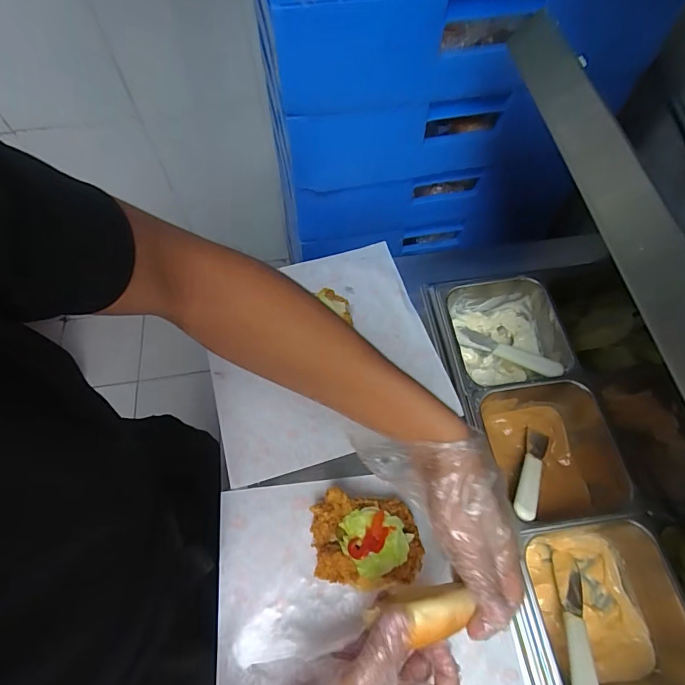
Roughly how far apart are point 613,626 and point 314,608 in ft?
1.126

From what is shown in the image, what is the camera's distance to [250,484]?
51.6cm

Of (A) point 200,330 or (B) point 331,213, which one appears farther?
(B) point 331,213

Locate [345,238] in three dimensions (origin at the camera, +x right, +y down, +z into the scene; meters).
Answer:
(0.005, -0.178, 0.730)

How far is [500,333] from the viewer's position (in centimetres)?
67.6

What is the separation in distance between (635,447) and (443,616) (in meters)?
0.442

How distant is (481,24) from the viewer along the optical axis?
47.5cm

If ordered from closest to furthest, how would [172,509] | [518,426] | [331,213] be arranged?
[172,509]
[518,426]
[331,213]

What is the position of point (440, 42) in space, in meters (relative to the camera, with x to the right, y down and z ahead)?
(0.114, -0.349, 0.495)

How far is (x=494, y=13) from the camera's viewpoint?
468 millimetres

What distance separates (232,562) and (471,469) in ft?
1.052

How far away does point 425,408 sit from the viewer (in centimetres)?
31.5

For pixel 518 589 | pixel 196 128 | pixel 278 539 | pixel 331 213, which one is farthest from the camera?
pixel 196 128

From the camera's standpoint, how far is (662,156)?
2.065 ft

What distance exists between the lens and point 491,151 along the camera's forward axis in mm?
632

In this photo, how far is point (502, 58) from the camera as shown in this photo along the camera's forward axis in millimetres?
513

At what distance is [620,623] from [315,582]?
1.152 feet

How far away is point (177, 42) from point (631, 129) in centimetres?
88.9

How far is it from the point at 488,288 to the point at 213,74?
79.5 cm

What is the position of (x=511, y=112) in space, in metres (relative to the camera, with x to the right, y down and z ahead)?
(0.229, -0.311, 0.576)

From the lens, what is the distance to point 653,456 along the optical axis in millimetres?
581

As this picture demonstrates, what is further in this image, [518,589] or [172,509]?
[172,509]

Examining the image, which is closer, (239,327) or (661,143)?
(239,327)
